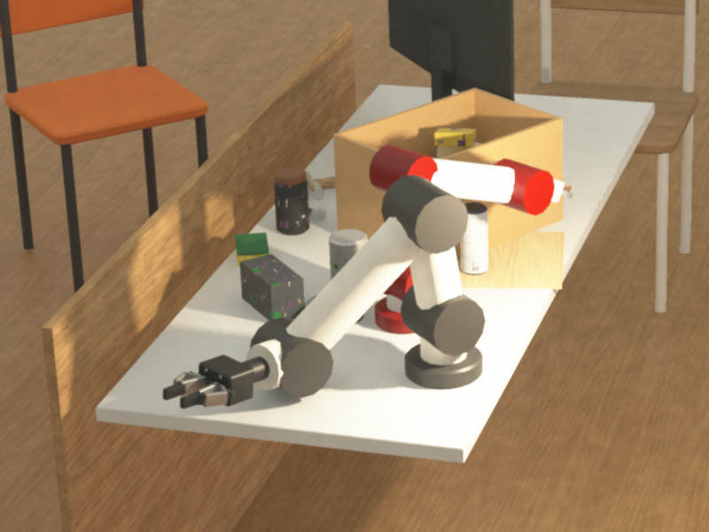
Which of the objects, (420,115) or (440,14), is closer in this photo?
(420,115)

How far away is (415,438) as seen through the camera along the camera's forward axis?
3.871m

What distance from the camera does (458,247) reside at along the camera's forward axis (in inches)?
178.24

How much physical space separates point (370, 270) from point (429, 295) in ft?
0.393

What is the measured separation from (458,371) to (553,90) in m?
2.178

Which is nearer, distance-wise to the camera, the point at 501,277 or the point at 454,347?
the point at 454,347

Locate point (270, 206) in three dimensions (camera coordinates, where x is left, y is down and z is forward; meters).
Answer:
(0.182, -0.130, 5.019)

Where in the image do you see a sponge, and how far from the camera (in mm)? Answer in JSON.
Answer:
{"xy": [251, 246], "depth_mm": 4567}

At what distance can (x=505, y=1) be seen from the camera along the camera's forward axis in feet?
15.469

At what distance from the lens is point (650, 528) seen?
4.901m

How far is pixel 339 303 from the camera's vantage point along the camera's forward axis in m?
3.952

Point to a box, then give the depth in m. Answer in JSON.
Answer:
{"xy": [272, 287], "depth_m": 4.273}

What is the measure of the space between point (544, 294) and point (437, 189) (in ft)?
1.779

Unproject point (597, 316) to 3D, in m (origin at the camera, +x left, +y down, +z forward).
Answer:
(-0.618, 0.129, 5.869)

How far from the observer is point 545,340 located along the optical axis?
5753mm

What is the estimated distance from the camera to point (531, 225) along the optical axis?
4.645m

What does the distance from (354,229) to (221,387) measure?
2.749 feet

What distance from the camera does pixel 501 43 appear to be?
477.4cm

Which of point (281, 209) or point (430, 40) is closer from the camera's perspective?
point (281, 209)
